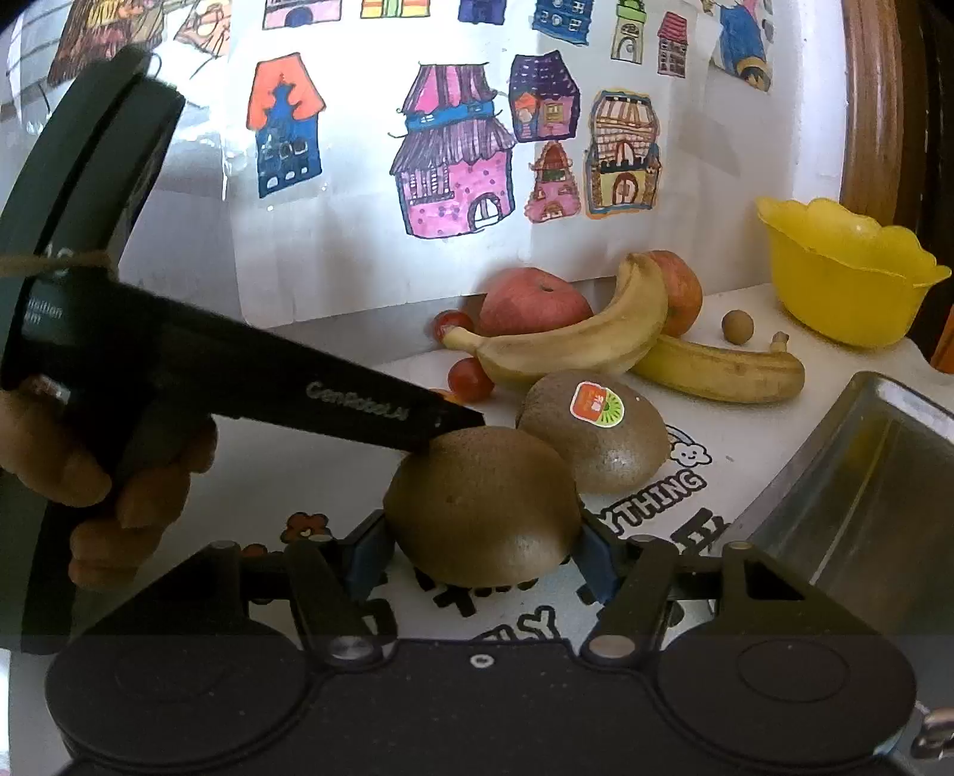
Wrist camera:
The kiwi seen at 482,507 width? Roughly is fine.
2 inches

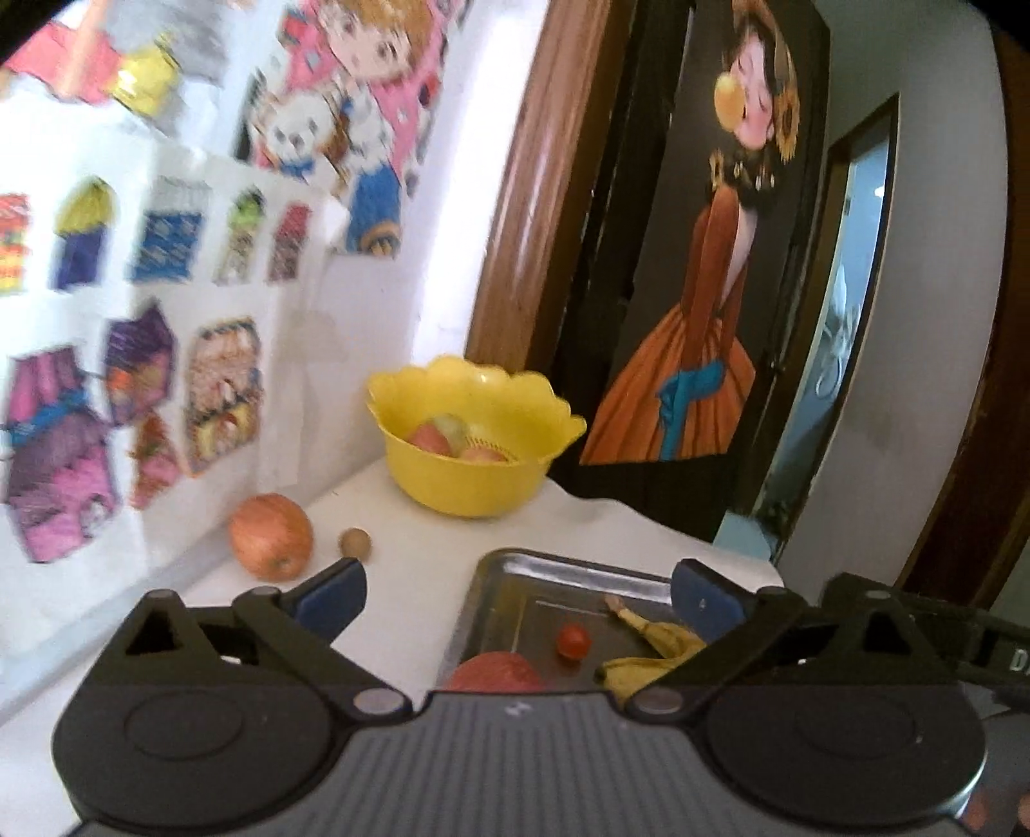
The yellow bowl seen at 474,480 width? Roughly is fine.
8 inches

